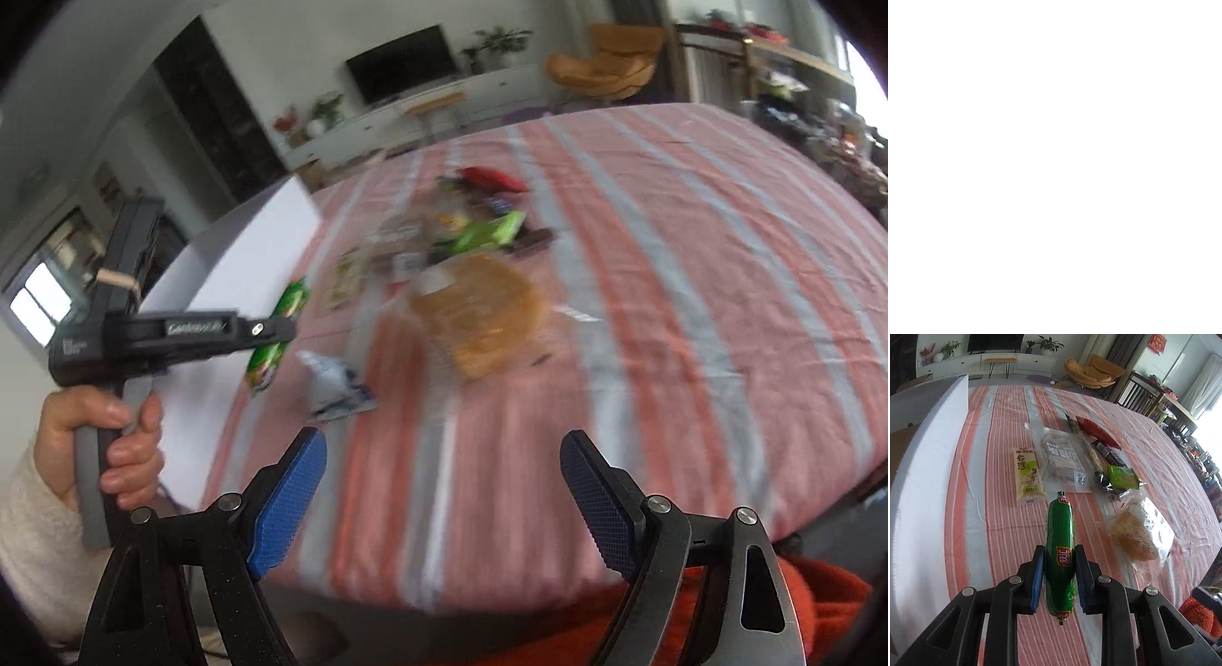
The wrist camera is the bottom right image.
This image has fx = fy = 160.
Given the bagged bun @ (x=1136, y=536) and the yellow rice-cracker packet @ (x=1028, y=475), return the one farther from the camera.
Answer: yellow rice-cracker packet
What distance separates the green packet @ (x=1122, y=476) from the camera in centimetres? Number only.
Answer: 25.7
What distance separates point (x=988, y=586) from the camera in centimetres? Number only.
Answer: 14.1
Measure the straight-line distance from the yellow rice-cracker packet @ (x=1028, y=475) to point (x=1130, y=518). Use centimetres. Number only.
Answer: 14.8
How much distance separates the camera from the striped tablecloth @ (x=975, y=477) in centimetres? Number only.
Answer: 20.7
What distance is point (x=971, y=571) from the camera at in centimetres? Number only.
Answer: 14.4
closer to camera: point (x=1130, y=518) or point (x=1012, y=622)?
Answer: point (x=1012, y=622)
